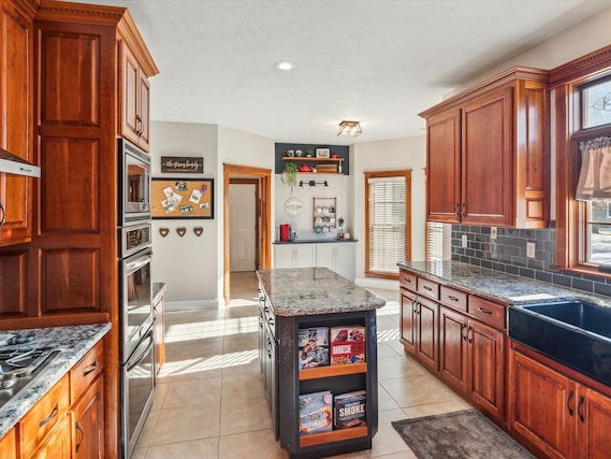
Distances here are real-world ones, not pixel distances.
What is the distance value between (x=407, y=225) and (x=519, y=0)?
4309 millimetres

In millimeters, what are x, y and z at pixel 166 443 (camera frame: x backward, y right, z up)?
(-2331, -895, -1382)

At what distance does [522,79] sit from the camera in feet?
8.24

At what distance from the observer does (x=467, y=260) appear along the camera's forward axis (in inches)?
141

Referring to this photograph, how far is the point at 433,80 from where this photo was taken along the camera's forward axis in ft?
11.3

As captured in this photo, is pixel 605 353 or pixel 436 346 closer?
pixel 605 353

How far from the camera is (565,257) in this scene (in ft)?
8.16

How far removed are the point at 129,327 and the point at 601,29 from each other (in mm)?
3443

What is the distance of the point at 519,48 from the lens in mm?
2784

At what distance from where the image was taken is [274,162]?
643cm

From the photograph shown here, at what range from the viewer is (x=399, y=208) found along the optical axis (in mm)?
6345

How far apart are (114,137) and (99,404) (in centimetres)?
139

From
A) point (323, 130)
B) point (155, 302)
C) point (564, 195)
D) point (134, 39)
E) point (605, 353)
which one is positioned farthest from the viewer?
point (323, 130)

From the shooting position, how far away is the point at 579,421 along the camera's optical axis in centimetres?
175

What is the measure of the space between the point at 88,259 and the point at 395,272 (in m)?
5.29

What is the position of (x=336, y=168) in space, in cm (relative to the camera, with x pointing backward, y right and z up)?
(-666, 58, 114)

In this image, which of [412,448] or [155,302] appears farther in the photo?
[155,302]

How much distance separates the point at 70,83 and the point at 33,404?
151 cm

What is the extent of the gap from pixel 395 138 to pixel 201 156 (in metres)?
3.30

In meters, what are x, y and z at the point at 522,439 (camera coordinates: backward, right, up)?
(-2.20, 1.35, -1.30)

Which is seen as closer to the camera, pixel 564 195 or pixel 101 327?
pixel 101 327

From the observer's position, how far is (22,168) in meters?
1.42

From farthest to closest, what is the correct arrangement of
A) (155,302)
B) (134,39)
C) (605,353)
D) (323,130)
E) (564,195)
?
(323,130) > (155,302) > (564,195) > (134,39) > (605,353)
